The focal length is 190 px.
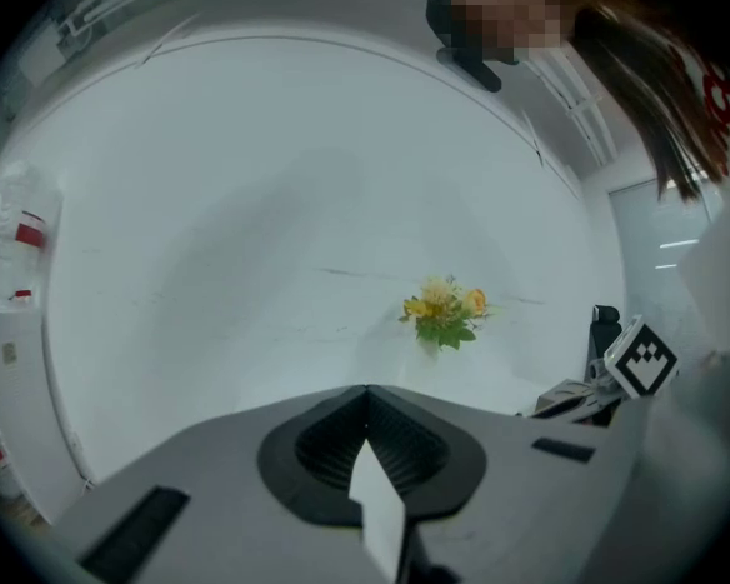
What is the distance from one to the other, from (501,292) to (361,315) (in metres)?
0.493

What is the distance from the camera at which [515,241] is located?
1.958 ft

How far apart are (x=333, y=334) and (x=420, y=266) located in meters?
0.272

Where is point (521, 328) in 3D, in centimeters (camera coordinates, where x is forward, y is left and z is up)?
(59.2, -59.7, -13.5)

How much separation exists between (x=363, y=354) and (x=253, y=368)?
24.6 cm

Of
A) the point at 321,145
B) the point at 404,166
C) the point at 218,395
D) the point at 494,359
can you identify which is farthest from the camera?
the point at 494,359

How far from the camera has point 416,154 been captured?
1.574ft

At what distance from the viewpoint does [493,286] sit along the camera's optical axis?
1.801ft

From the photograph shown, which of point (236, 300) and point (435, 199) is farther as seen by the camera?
point (435, 199)

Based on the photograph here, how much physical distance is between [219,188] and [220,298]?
248 millimetres

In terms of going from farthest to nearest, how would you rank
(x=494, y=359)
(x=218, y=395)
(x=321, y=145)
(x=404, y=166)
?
(x=494, y=359) > (x=404, y=166) > (x=321, y=145) > (x=218, y=395)

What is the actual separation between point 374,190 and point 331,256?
0.202m

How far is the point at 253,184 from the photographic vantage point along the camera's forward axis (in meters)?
0.353

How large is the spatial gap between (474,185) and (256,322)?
75.5cm

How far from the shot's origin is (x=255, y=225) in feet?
1.170

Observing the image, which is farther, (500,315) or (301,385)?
(500,315)

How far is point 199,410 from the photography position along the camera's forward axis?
30.1 centimetres

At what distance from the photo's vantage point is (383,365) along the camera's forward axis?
1.430ft

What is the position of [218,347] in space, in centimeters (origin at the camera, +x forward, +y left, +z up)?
(32.6, 30.7, -11.4)

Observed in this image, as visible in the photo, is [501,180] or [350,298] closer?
[350,298]

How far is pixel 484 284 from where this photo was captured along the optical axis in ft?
1.761

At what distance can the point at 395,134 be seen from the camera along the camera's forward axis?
1.513 feet

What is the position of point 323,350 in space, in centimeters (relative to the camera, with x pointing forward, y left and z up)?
(39.6, 9.2, -12.9)
